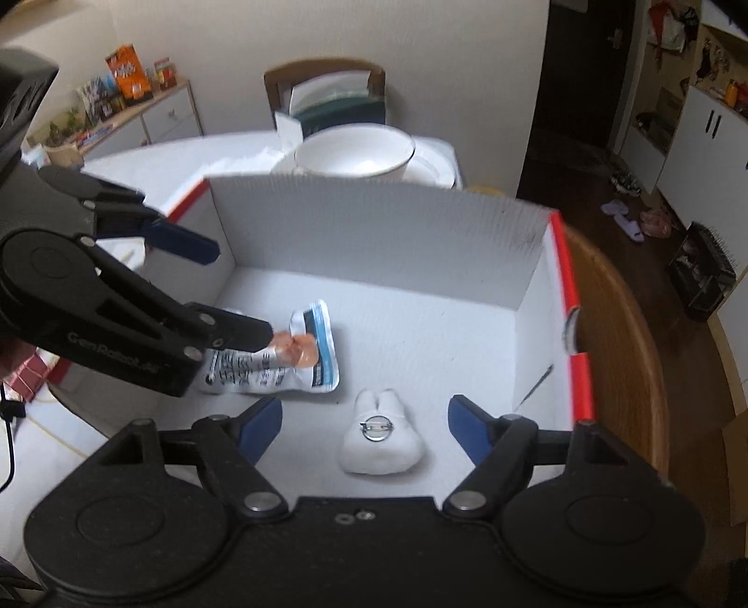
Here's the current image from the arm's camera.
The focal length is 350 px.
Operator: From this view, does the soft cloth plush appear wider than 0.03 meters?
Robot: yes
Operator: Hey, in this wrist-cam shot, is the soft cloth plush down or up from the box seen at (374, 234)?
Robot: down
